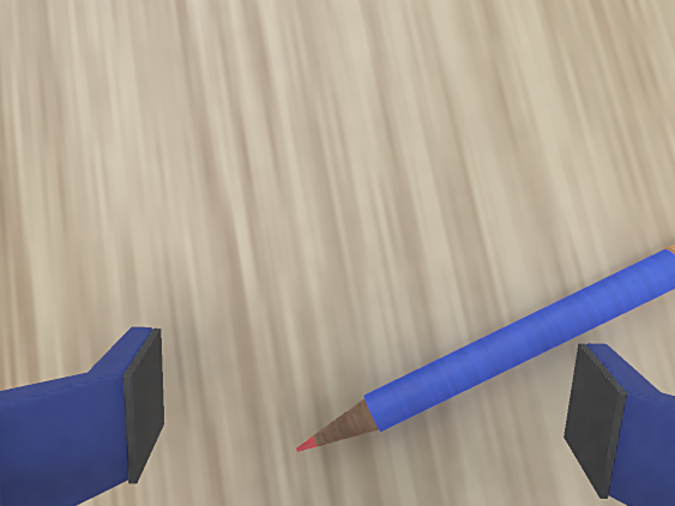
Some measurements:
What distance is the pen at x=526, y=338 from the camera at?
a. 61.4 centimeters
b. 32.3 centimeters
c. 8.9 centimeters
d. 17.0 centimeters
d
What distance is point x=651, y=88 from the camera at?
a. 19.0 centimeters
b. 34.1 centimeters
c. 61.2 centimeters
a
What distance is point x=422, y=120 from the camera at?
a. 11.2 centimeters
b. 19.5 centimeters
b
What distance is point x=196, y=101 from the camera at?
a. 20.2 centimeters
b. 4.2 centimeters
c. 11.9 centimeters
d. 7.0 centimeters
a
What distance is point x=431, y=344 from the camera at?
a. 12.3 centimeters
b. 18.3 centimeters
b
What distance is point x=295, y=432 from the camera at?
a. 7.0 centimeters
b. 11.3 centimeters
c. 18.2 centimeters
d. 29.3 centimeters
c
